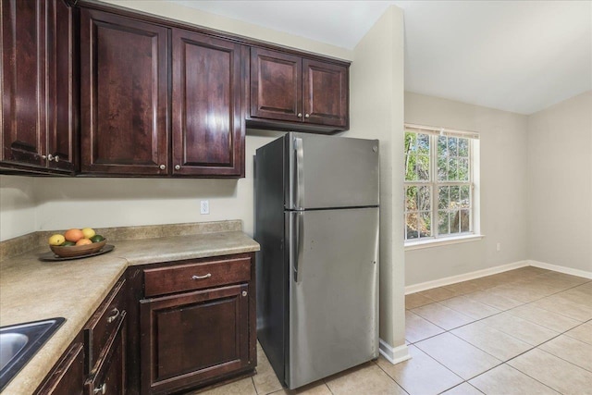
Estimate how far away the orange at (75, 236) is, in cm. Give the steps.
Edge pixels: (64, 235), (83, 235)
Physical span: about 11.0 cm
Span in pixels = 83 - 64 = 19 px
Focal length: about 260 px
Depth = focal length * physical span / span in pixels = 260 * 11.0 / 19 = 150.5 cm
